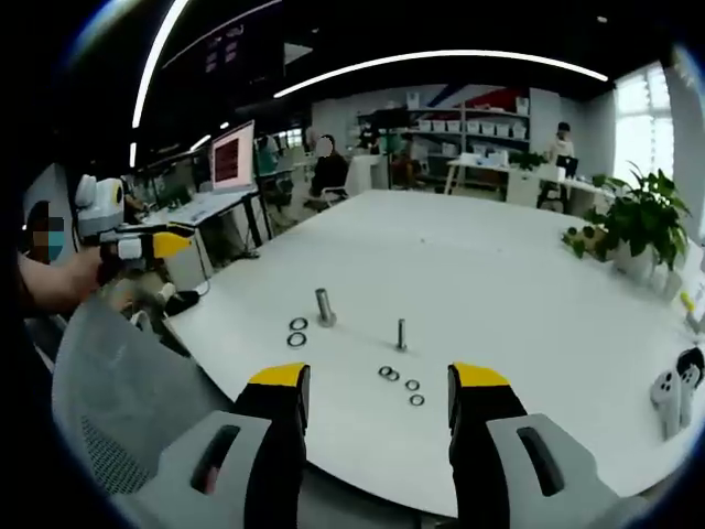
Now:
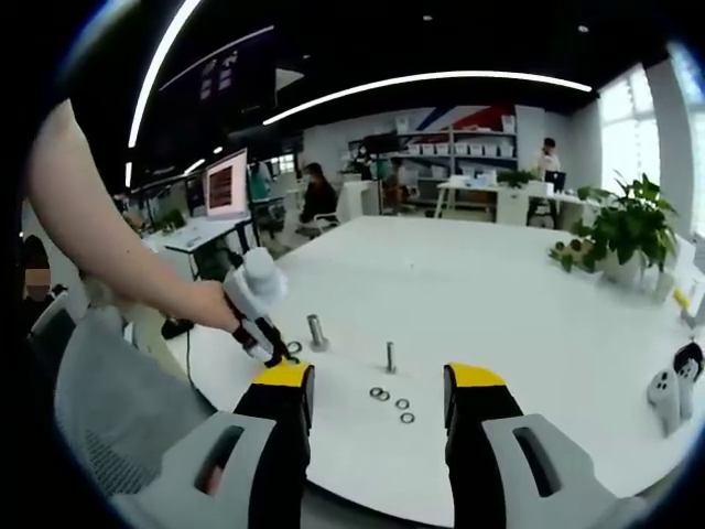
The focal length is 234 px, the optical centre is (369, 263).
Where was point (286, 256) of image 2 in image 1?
[294, 229]
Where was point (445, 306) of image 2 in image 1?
[456, 285]
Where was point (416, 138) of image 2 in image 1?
[427, 114]
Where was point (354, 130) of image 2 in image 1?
[363, 104]
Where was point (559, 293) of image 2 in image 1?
[569, 280]
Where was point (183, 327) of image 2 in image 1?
[188, 303]
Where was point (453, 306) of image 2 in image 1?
[464, 285]
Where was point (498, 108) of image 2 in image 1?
[512, 89]
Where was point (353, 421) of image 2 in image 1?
[360, 402]
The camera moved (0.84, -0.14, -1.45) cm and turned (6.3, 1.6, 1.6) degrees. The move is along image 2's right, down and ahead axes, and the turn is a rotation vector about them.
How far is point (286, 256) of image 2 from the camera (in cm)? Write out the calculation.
Same point in image 1: (294, 229)
Lens distortion: small
Corrected for the turn = (294, 229) rotated by (-6.3, -1.6, -1.6) degrees = (287, 257)
Disparity in x = 287 - 286 = 1 px, too small to triangulate
Estimated depth ≈ 84.6 cm
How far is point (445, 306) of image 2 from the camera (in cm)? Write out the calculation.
Same point in image 1: (456, 285)
Lens distortion: small
Corrected for the turn = (456, 285) rotated by (-6.3, -1.6, -1.6) degrees = (451, 309)
Disparity in x = 451 - 445 = 6 px, too small to triangulate
Estimated depth ≈ 47.2 cm
